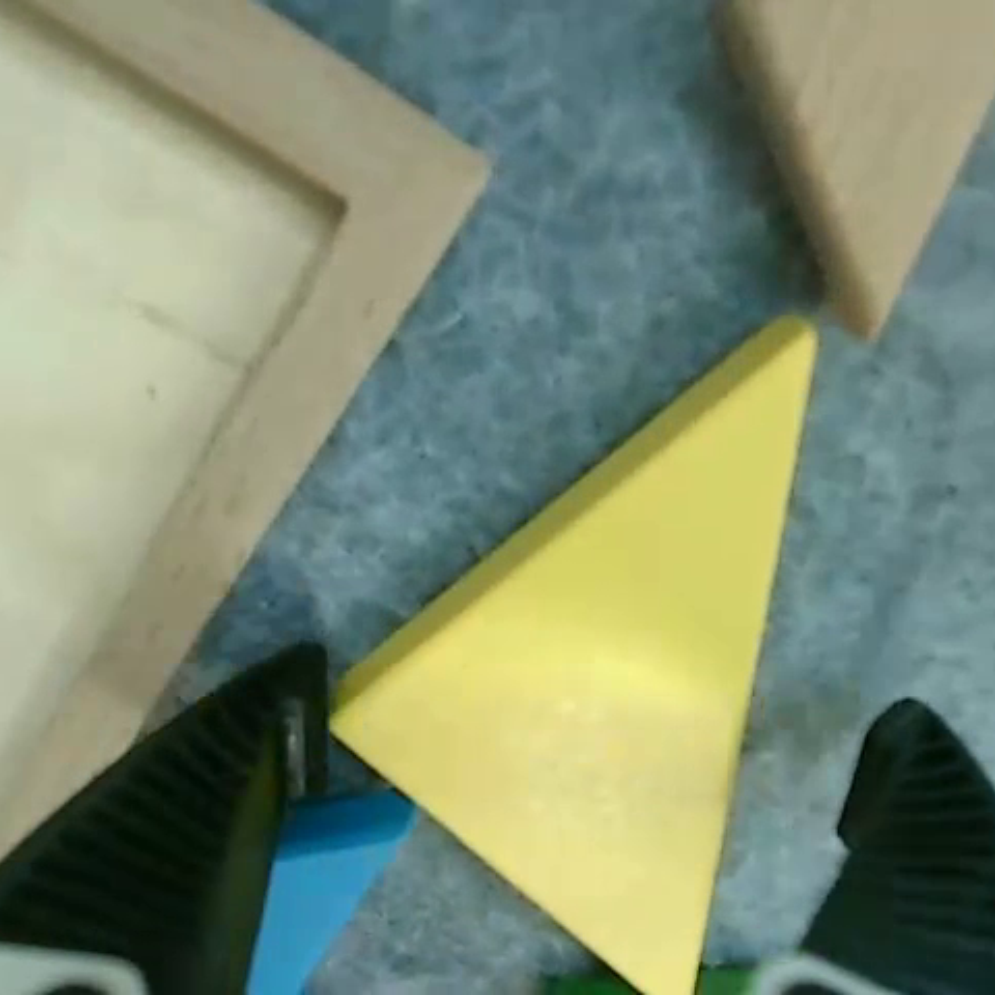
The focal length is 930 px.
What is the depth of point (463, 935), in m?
0.135
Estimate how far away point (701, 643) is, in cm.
10.5
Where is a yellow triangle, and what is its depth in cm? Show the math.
Pixel: (614, 643)
Edge pixels: (434, 600), (757, 662)
Apparent span = √((757 − 434)² + (662 − 600)²) = 329 px
Actual span ≈ 3.7 cm
Distance from the camera = focal length × actual span ÷ apparent span = 930 × 3.7 ÷ 329 = 10.5 cm
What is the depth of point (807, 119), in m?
0.082
